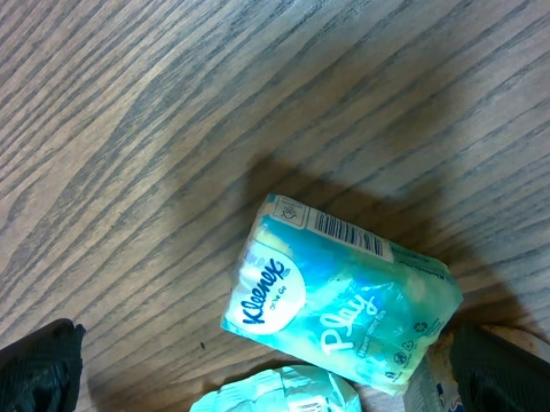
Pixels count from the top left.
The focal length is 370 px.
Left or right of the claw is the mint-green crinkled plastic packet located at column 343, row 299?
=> To reach the mint-green crinkled plastic packet located at column 343, row 299, the hand has to go right.
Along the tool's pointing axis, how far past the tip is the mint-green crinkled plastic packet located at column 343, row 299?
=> The gripper's remaining advance to be level with the mint-green crinkled plastic packet located at column 343, row 299 is 31mm.
